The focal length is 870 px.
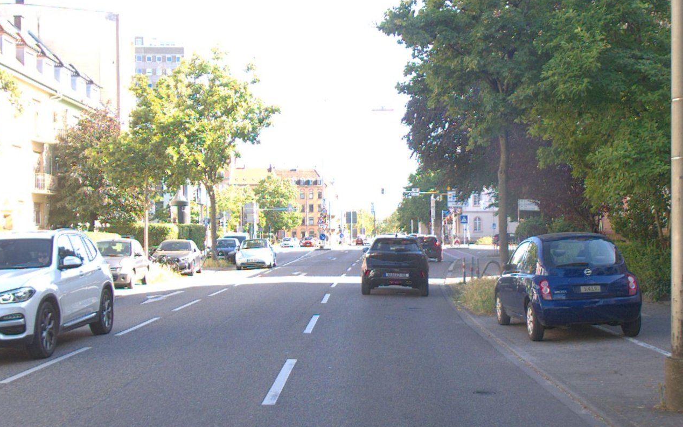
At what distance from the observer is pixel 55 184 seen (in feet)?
179

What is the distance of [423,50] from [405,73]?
12.1ft

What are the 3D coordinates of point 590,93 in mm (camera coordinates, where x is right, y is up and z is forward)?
(5272, 2425, 18251)

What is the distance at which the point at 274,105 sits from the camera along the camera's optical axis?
45.8 meters

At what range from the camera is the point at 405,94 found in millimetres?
21197

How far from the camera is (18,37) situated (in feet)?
170

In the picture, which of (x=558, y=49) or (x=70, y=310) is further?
(x=558, y=49)

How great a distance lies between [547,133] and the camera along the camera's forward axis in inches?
867

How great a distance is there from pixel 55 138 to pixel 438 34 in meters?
41.2

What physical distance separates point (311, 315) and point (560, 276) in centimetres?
591

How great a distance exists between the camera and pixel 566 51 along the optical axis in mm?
16828

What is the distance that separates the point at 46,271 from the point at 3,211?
1533 inches

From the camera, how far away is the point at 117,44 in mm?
69809

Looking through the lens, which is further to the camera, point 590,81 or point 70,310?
point 590,81

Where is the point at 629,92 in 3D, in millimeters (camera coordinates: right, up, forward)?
(5529, 2208, 16525)

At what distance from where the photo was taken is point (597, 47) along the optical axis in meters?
16.0

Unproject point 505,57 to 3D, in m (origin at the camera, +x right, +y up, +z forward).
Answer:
(3.78, 3.43, 19.95)

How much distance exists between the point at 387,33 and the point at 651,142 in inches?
221

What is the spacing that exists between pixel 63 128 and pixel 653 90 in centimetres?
4631

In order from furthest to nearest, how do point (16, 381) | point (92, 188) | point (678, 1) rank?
point (92, 188)
point (16, 381)
point (678, 1)

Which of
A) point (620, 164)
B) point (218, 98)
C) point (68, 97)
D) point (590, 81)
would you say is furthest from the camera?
point (68, 97)

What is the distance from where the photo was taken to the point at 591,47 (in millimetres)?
16122

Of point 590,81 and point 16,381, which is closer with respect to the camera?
point 16,381
